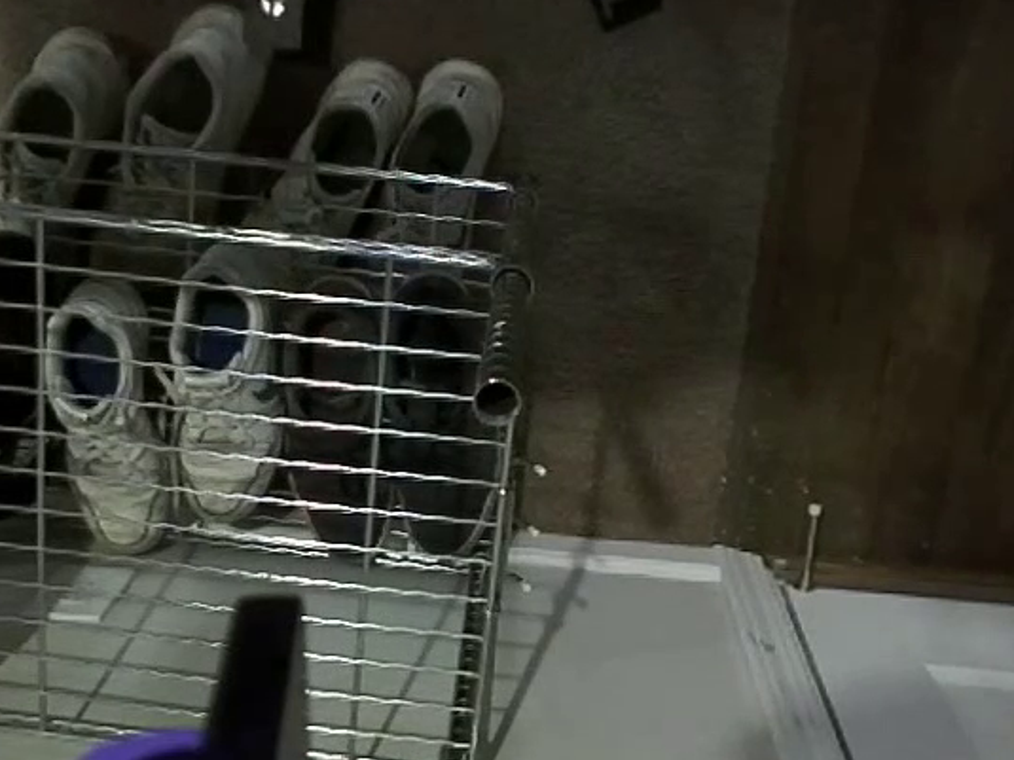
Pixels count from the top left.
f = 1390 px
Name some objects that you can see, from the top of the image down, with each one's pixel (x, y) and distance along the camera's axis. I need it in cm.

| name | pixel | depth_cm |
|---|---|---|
| gray sneaker | [196, 103] | 138.9 |
| white sneaker | [357, 122] | 138.8 |
| white sneaker | [455, 124] | 139.8 |
| black sneaker | [436, 328] | 139.5 |
| white sneaker | [222, 351] | 134.7 |
| black sneaker | [334, 366] | 139.0 |
| white sneaker | [120, 469] | 141.0 |

